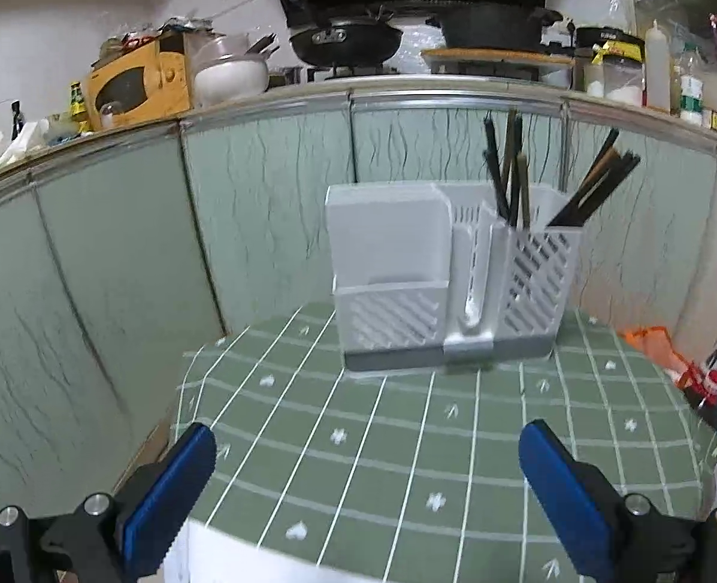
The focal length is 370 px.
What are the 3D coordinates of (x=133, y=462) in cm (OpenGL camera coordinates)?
(-53.7, -38.9, -68.1)

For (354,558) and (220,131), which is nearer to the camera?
(354,558)

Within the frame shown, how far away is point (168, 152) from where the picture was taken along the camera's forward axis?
79.2 centimetres

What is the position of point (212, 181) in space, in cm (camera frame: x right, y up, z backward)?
(-37.0, 28.8, -86.4)

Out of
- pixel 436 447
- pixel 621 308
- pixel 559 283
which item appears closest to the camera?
pixel 436 447

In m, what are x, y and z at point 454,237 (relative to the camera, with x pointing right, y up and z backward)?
(0.082, 0.047, -0.309)

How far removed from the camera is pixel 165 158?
785 millimetres

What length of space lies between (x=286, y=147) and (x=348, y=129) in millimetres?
150

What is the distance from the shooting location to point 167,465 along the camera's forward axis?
0.080 metres

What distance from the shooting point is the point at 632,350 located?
38.0 centimetres

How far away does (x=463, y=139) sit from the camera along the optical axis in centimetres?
69.5

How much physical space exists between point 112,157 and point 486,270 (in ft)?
2.469

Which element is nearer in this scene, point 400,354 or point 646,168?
point 400,354

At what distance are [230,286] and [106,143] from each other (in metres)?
0.544

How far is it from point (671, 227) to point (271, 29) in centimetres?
145.2

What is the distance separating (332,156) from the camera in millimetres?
776

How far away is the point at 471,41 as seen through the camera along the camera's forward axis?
30.56 inches

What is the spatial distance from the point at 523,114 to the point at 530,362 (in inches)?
20.96

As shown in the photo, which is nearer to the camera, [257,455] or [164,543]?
[164,543]

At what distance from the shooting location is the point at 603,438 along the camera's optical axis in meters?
0.275

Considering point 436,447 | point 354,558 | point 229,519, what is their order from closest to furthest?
point 354,558 < point 229,519 < point 436,447

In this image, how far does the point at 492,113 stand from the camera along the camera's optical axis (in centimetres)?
65.4

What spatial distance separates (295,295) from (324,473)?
28.66 inches
